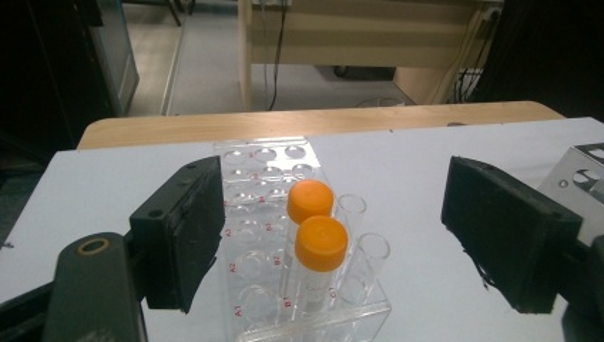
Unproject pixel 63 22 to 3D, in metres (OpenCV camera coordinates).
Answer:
(-0.765, -0.478, 0.989)

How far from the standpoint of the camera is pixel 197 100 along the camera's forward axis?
1832 millimetres

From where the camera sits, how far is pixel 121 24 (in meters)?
1.510

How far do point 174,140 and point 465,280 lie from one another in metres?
0.354

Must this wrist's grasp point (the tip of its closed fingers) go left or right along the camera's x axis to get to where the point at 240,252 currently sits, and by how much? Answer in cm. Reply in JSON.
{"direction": "left", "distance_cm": 4.5}

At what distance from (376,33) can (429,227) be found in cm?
143.7

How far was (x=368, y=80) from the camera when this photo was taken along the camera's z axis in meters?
2.291

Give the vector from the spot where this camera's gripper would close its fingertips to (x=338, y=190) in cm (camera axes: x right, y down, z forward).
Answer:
(2.9, 1.4, 21.1)

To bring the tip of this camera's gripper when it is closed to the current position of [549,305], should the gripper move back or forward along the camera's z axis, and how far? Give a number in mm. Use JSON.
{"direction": "back", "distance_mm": 40}

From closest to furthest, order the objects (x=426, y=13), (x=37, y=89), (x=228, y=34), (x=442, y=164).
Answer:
(x=442, y=164) < (x=37, y=89) < (x=426, y=13) < (x=228, y=34)

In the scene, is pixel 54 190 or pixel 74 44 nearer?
pixel 54 190

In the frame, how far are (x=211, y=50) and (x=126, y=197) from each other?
249.7 cm

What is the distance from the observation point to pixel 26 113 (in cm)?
103.7

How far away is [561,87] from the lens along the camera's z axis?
113.9 cm

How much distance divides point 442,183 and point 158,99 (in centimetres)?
179.1

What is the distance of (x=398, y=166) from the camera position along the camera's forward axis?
368 millimetres

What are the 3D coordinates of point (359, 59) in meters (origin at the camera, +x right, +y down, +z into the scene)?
(0.305, -0.569, 1.580)

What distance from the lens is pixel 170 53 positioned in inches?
92.84

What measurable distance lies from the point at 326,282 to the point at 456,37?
5.991 ft

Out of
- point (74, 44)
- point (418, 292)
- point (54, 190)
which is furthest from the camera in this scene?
point (74, 44)

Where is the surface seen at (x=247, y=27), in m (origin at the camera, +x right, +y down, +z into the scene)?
(-0.238, -0.639, 1.381)

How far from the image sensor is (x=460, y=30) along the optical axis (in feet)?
5.165

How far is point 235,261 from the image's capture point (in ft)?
0.557

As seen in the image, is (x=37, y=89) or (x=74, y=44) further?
(x=74, y=44)

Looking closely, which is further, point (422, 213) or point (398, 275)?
point (422, 213)

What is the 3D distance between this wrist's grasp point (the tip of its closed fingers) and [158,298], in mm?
65

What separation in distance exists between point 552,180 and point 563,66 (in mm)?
1146
